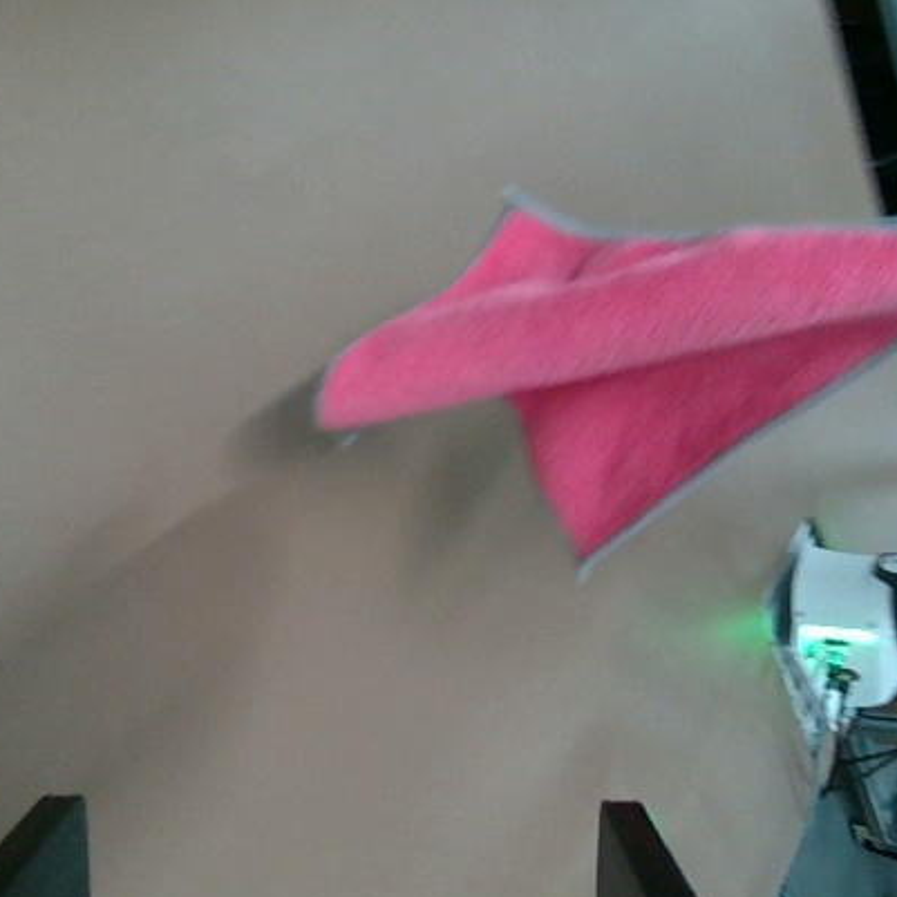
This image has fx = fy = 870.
Is the towel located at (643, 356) within a radius of 70 centimetres around the gripper fingertips?
a. No
b. Yes
-> b
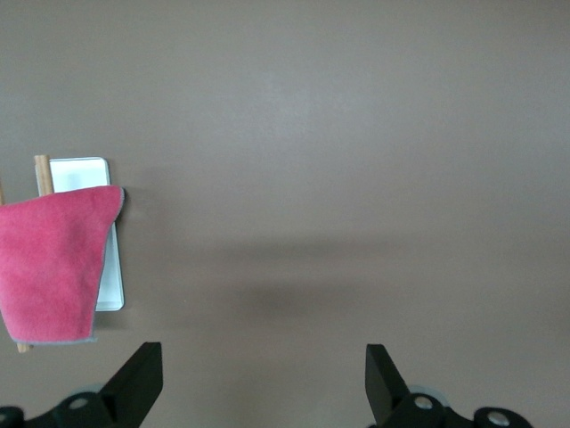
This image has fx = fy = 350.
Is the towel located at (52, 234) within a radius of 18 centimetres around the gripper fingertips?
a. No
b. Yes
-> a
